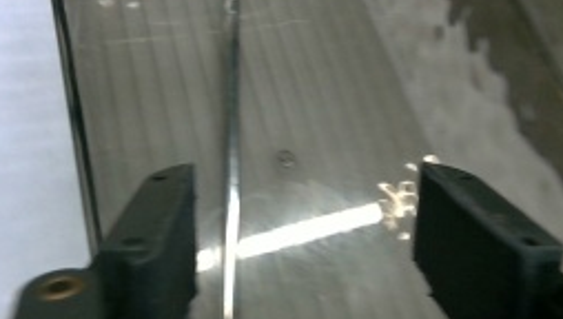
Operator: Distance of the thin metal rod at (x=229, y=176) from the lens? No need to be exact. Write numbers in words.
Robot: two hundred one millimetres
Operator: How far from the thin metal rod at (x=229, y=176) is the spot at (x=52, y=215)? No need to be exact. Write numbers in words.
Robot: seventy millimetres
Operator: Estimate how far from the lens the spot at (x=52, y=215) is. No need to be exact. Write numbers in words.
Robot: one hundred seventy-nine millimetres
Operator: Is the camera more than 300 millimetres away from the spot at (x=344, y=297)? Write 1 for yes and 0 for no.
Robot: 0
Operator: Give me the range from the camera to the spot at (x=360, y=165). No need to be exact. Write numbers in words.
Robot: two hundred seventeen millimetres
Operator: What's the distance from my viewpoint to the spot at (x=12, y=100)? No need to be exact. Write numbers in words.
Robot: one hundred ninety-six millimetres
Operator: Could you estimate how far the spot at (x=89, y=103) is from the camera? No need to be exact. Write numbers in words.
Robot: two hundred one millimetres
